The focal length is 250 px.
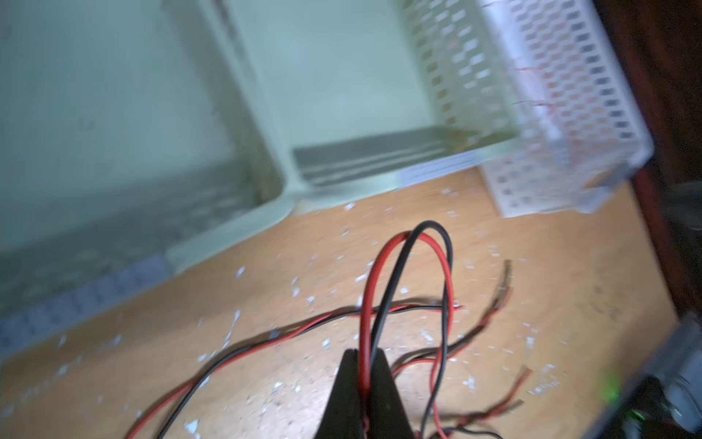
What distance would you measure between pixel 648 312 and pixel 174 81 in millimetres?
692

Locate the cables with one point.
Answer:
[364, 323]

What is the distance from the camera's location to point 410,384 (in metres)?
0.22

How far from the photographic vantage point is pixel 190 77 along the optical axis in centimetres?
19.2

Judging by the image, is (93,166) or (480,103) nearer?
(93,166)

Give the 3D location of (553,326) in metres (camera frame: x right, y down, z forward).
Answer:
(0.239, 0.120, 0.309)

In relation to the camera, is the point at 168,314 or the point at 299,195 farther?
the point at 168,314

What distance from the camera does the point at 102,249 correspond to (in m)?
0.16

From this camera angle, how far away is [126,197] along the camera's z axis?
0.540ft

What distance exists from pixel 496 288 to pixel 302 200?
0.25m

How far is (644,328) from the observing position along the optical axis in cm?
39.0

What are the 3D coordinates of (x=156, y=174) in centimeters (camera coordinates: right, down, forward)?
(-14.5, -3.2, 17.3)

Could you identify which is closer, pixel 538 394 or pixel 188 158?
pixel 188 158

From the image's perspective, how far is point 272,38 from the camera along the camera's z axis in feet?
0.73

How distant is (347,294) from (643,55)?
66.5cm

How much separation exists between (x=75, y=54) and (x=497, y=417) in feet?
1.48

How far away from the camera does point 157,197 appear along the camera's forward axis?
171 millimetres

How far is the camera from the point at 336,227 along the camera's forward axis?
221 mm
